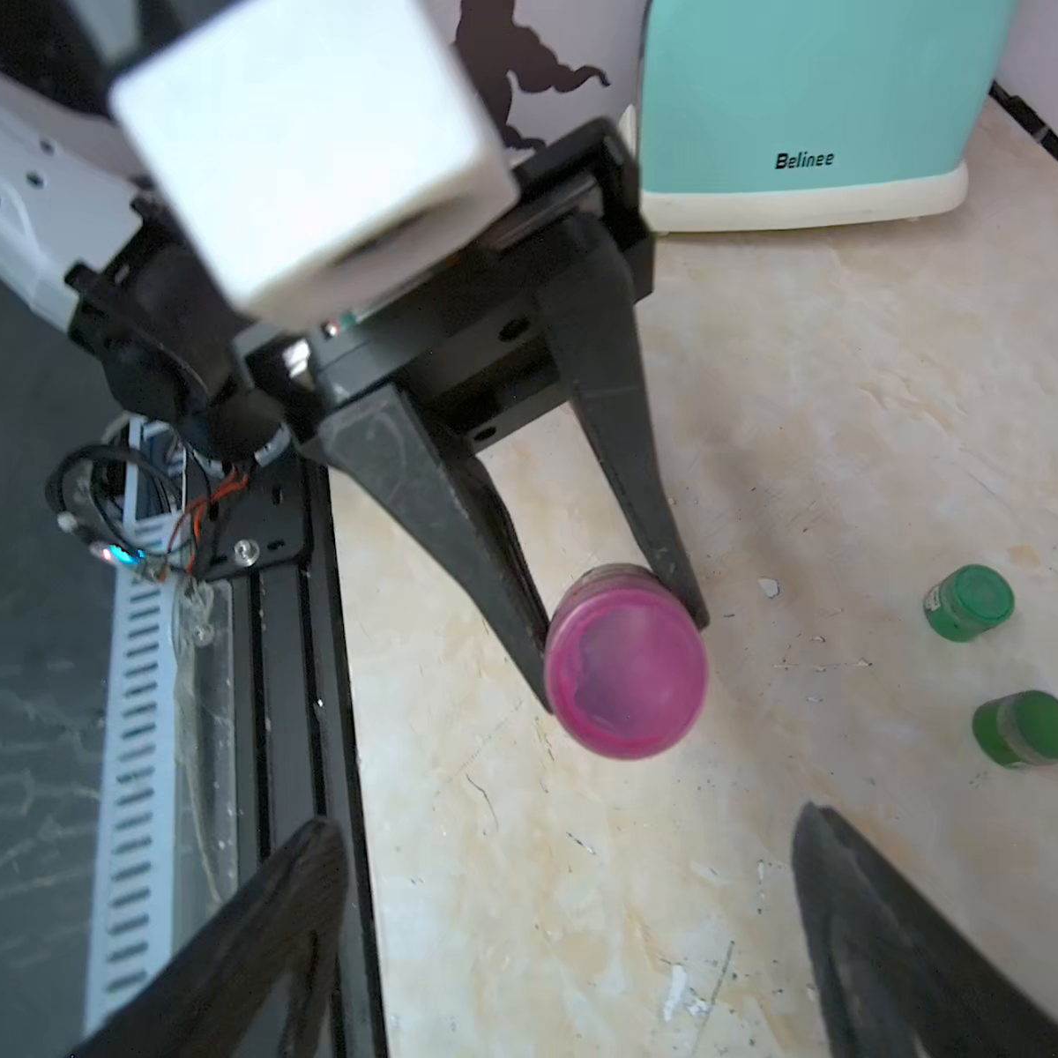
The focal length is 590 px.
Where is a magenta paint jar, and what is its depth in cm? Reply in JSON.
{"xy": [625, 648], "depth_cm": 11.8}
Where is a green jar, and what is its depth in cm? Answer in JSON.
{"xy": [972, 600], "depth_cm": 33.2}
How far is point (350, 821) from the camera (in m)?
0.314
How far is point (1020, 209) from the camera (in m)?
0.534
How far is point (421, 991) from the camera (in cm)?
28.0
